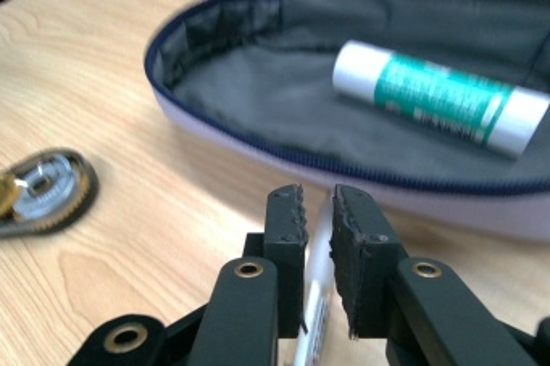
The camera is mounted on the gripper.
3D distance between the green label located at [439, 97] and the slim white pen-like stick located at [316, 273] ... 10 centimeters
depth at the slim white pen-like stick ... 14 centimeters
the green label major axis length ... 5 centimeters
